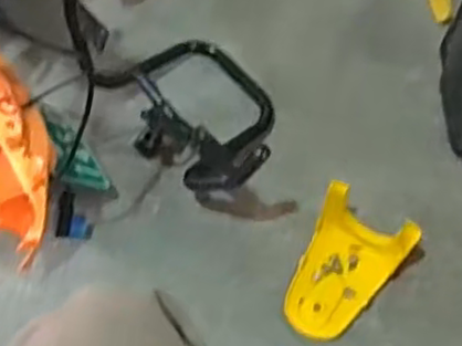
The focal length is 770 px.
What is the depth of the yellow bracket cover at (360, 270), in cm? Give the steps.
Edges: (288, 323), (419, 227)
Physical size ~ 18.2 cm
Size in pixels = sqrt((419 - 288)**2 + (323 - 227)**2) = 162 px
Depth = focal length * physical size / size in pixels = 770 * 18.2 / 162 = 86.5 cm
